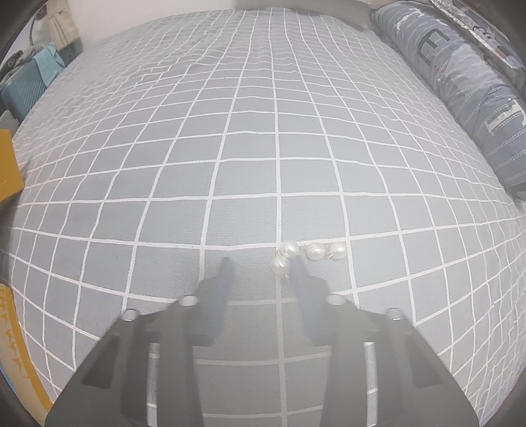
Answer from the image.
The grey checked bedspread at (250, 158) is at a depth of sixteen centimetres.
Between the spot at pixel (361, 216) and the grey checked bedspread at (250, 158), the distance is ten centimetres.
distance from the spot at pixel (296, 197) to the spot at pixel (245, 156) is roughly six centimetres
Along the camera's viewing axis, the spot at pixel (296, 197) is fifteen centimetres out.
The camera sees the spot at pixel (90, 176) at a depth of fifteen centimetres.
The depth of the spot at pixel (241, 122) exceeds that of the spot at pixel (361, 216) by five centimetres.
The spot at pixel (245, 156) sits seventeen centimetres from the camera.
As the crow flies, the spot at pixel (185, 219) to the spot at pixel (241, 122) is twelve centimetres.
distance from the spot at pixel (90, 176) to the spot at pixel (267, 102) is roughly twenty-two centimetres
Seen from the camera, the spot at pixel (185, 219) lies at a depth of thirteen centimetres.
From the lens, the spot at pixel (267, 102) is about twenty-one centimetres away.
